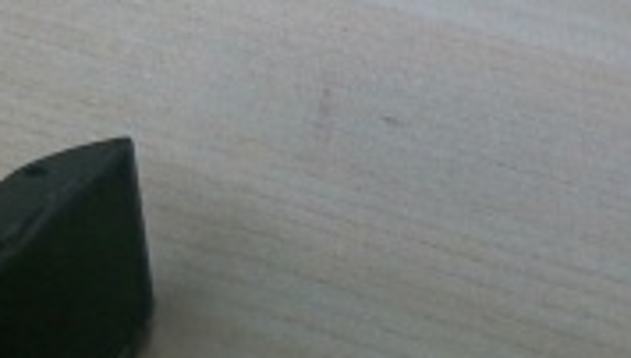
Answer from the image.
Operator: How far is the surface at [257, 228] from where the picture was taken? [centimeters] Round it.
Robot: 10 cm.
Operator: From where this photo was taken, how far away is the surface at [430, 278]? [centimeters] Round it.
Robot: 10 cm.
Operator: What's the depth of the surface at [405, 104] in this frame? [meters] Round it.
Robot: 0.11 m.
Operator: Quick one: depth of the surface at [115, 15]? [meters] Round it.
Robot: 0.12 m.
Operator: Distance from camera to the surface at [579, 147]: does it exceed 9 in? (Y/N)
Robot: N.
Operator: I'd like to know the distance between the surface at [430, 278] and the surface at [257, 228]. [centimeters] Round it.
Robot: 2 cm.
